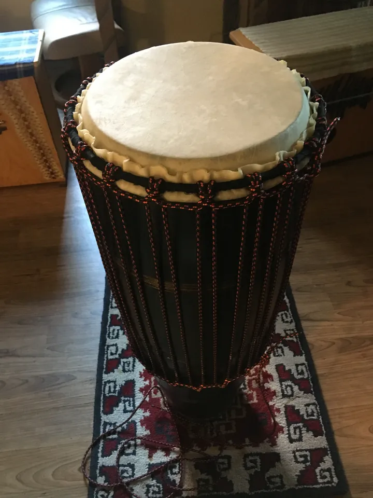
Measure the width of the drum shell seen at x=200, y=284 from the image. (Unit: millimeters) ~374 millimeters.
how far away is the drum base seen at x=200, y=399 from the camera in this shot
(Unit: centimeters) ~136.0 centimeters.
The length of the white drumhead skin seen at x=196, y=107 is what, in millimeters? ~331 millimeters.
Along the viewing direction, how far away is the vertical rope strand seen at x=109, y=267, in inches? ~44.7 inches.
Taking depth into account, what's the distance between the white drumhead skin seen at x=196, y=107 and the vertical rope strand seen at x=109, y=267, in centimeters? ~31.4 centimeters.
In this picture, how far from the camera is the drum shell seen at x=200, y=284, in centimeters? ~103.1 centimeters.
